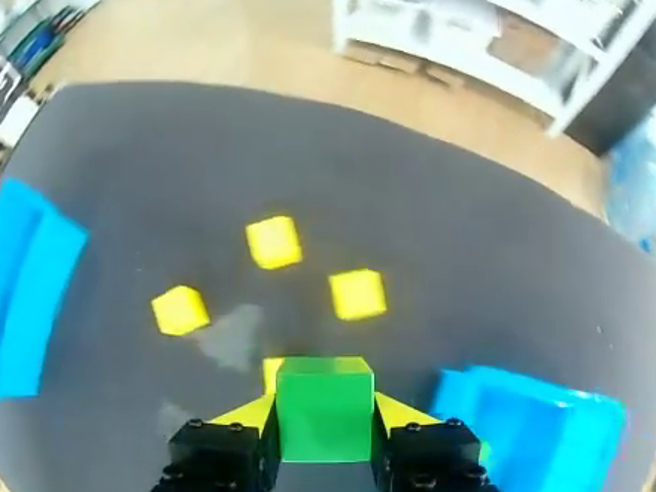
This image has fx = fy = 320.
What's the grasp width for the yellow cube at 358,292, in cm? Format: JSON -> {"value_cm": 3.7}
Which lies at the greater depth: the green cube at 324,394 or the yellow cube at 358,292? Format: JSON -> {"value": "yellow cube"}
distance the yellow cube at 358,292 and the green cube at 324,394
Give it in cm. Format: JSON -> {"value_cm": 12.9}
